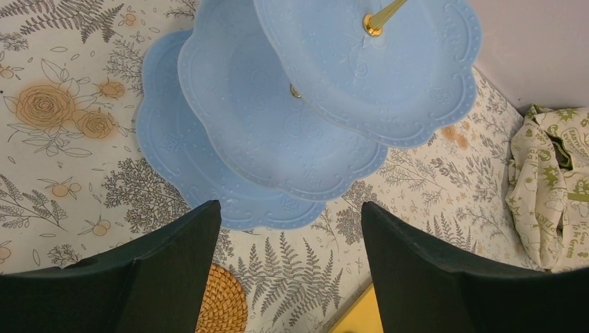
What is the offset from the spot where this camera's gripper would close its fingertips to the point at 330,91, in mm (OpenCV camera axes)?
(20, -60, 9)

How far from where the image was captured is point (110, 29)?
0.301 metres

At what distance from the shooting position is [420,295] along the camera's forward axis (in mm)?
81

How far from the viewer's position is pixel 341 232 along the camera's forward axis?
15.26 inches

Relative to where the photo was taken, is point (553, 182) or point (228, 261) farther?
point (553, 182)

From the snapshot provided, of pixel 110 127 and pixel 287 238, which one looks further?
pixel 287 238

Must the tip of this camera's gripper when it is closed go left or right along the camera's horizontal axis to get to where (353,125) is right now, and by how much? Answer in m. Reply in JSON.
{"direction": "right", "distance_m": 0.033}

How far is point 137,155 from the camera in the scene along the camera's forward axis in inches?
11.54

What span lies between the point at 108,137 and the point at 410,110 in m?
0.270

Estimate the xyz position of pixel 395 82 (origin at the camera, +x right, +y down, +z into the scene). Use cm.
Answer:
(6.1, -5.4, 18.3)

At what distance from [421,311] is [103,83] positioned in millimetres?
329

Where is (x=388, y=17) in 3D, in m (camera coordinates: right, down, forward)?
(0.054, -0.089, 0.174)

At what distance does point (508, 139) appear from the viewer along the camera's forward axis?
2.029ft

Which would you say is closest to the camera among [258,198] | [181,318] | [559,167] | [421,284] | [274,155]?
[421,284]

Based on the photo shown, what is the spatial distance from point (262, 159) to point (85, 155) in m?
0.172

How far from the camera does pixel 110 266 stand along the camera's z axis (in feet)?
0.229

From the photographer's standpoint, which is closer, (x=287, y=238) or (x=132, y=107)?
(x=132, y=107)

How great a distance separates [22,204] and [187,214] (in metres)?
0.222

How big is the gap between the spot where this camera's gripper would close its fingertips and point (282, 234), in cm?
20.8

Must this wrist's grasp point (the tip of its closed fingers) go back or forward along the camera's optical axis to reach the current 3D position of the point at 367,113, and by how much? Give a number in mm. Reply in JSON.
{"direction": "forward", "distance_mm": 19}

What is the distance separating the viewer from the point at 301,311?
0.344m

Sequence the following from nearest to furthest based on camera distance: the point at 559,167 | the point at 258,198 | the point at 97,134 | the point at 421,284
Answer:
1. the point at 421,284
2. the point at 97,134
3. the point at 258,198
4. the point at 559,167

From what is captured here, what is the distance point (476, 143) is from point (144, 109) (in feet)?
1.839

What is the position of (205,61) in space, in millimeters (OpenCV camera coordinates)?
(-68, -82, 226)

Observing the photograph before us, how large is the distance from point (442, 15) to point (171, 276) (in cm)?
22.4

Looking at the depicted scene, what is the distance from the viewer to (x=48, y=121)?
264 mm

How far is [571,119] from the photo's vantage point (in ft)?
2.022
